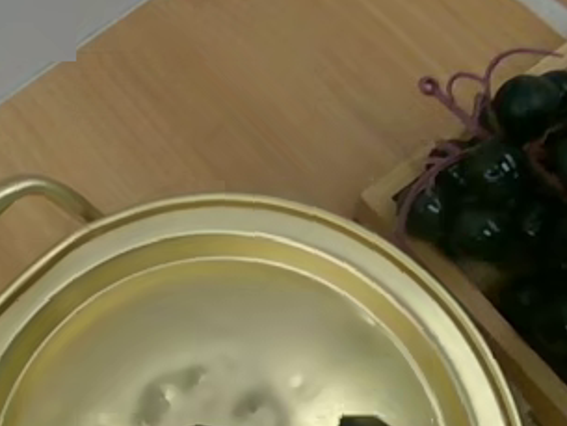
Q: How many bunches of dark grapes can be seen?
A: One bunch
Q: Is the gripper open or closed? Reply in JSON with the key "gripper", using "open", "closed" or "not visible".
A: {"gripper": "not visible"}
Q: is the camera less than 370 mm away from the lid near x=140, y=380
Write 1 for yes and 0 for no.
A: 1
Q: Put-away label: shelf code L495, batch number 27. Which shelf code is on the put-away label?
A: The shelf code on the label is L495.
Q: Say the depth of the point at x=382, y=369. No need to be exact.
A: In camera coordinates, the point at x=382, y=369 has a depth of 206 mm.
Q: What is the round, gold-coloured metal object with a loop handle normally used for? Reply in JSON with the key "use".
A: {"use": "cooking food"}
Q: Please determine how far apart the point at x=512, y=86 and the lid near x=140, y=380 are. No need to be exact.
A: The segment joining the point at x=512, y=86 and the lid near x=140, y=380 has a length of 155 mm.
